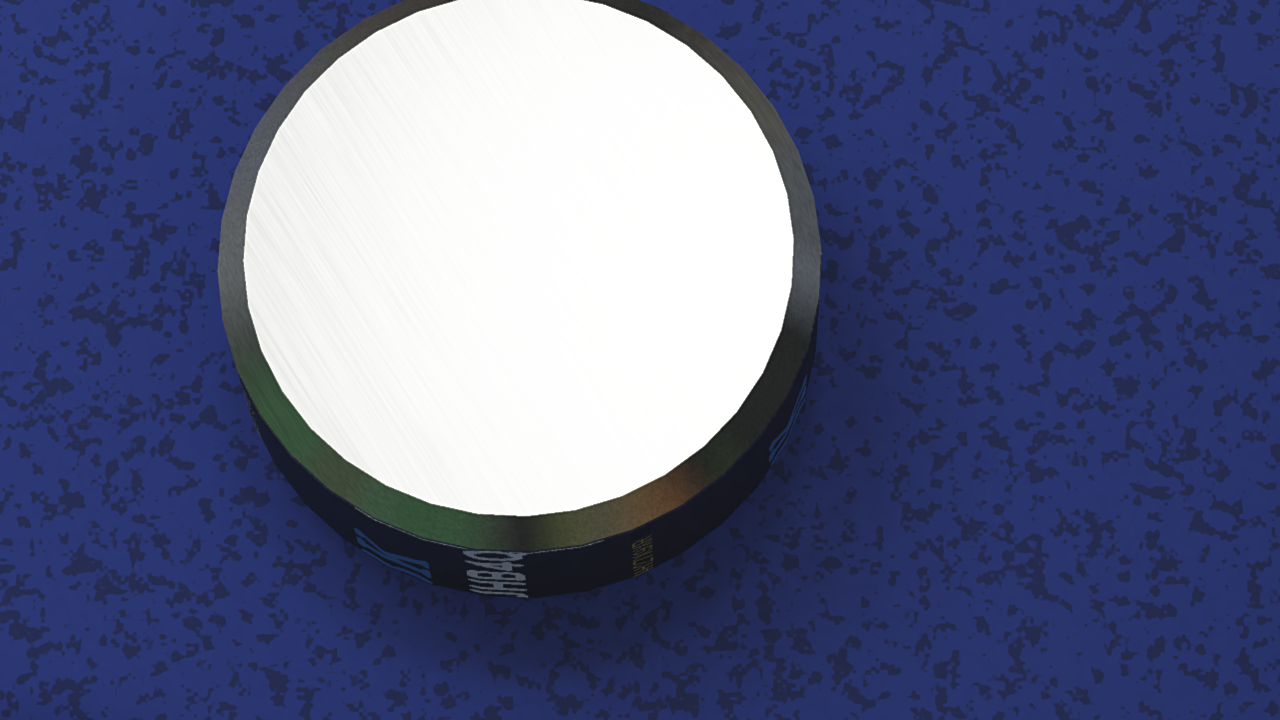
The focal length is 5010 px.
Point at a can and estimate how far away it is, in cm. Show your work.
Position in the image: (522, 289)
Edges: (220, 299), (818, 299)
Size in the image = 818 - 220 = 598 px
Real size ≈ 8.4 cm
Depth = focal length * real size / size in the image = 5010 * 8.4 / 598 = 70.4 cm
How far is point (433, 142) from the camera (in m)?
0.71
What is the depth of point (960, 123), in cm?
74.3
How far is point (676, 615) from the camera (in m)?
0.72
